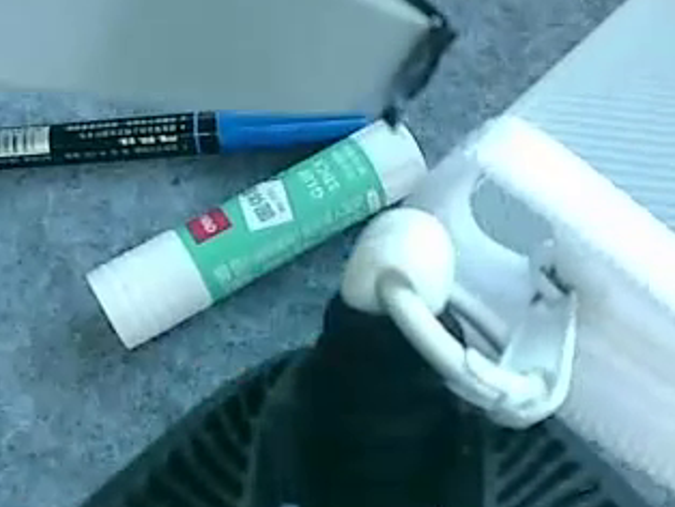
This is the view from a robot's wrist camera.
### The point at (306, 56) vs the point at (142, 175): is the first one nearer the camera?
yes

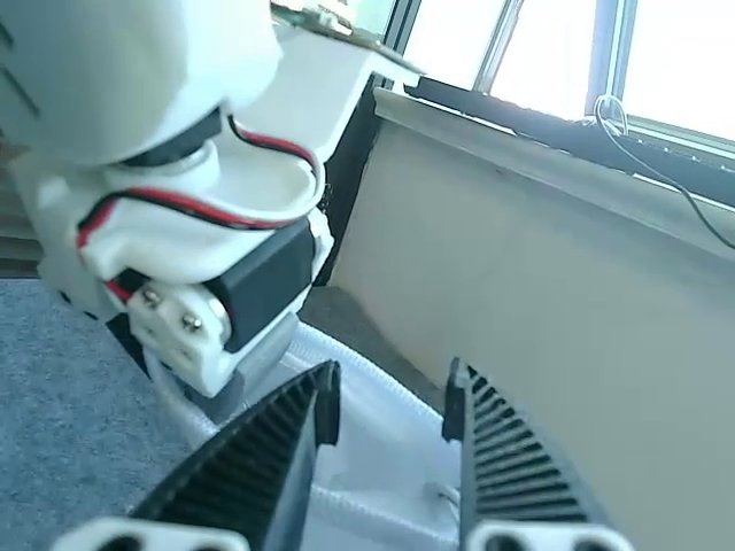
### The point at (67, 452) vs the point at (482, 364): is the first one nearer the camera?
yes

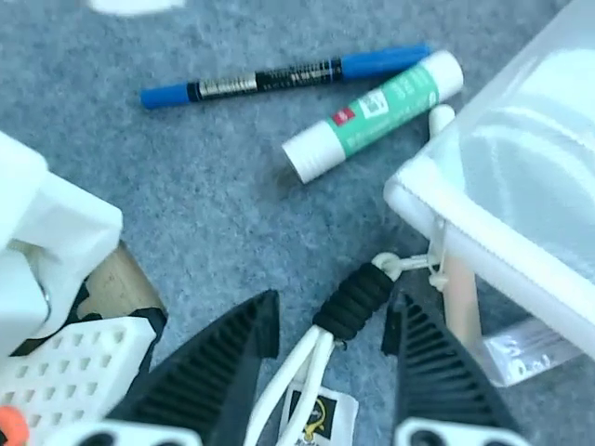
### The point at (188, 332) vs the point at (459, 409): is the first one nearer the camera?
no

